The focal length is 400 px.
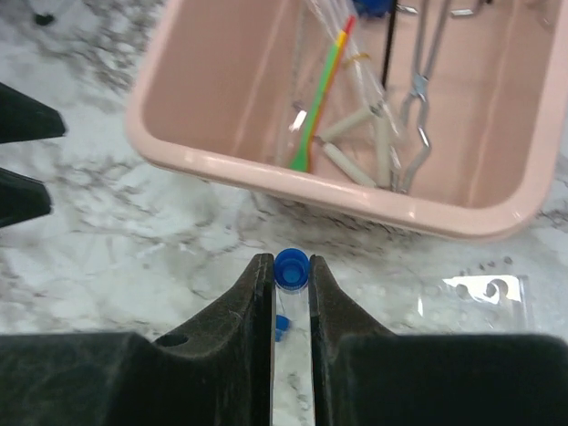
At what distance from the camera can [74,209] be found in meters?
0.398

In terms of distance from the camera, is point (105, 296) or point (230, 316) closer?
point (230, 316)

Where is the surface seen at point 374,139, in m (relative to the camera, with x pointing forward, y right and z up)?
(0.292, 0.068, 0.055)

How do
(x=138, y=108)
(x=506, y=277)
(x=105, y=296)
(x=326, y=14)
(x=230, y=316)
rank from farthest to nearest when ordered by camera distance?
(x=105, y=296)
(x=326, y=14)
(x=506, y=277)
(x=138, y=108)
(x=230, y=316)

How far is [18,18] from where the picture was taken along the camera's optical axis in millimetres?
481

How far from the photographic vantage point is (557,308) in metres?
0.265

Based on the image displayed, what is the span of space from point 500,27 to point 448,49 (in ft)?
0.148

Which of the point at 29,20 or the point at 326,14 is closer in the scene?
the point at 326,14

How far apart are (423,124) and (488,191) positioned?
0.321ft

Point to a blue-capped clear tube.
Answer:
(291, 270)

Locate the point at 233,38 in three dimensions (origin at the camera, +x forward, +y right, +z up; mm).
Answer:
(271, -34, 119)

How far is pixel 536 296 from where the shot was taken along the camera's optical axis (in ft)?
0.886

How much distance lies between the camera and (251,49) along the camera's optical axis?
0.963ft

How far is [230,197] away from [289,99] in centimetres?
10.0

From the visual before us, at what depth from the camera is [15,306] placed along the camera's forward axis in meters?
0.392

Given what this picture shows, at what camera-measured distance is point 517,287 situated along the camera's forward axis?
27.5 centimetres

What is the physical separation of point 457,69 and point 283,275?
273mm

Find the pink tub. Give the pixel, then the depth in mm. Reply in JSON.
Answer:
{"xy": [356, 208], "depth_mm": 174}

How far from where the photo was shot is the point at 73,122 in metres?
0.423
